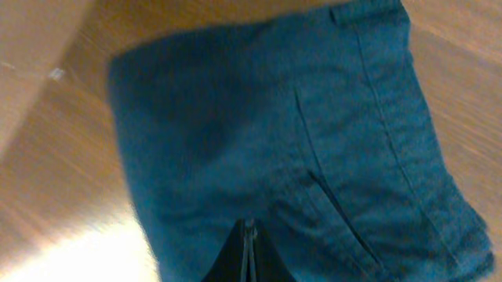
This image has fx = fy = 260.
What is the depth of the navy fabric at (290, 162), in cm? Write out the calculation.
Physical size ≈ 37.8 cm
Endpoints: (131, 192), (435, 136)
Size in the image = √((435 − 131)² + (192 − 136)²) = 309 px
Depth = focal length × physical size / size in the image = 260 × 37.8 / 309 = 31.8 cm
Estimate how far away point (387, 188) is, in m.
0.285
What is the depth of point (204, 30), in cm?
34.4
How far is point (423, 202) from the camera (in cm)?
27.9
